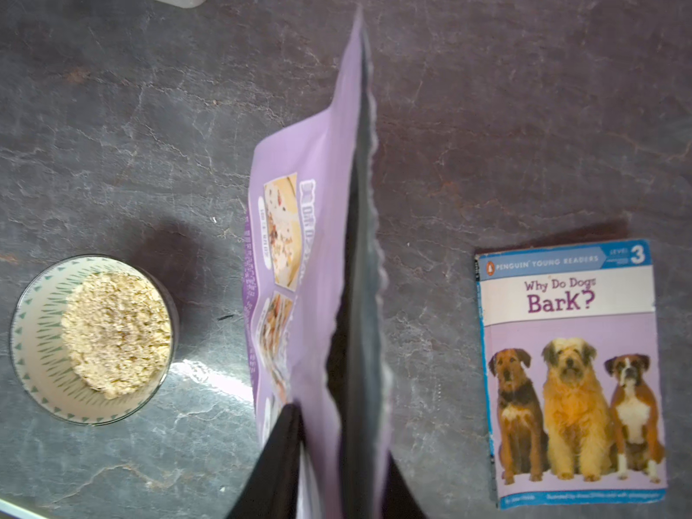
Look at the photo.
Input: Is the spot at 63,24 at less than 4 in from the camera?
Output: No
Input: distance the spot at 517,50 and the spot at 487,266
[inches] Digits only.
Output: 7.9
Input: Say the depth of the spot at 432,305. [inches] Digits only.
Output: 11.5
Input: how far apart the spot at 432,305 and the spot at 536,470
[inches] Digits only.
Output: 7.0
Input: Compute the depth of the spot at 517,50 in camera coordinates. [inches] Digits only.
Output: 11.7
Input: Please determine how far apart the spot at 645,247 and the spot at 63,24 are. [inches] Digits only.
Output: 22.3
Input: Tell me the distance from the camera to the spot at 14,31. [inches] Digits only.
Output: 9.4
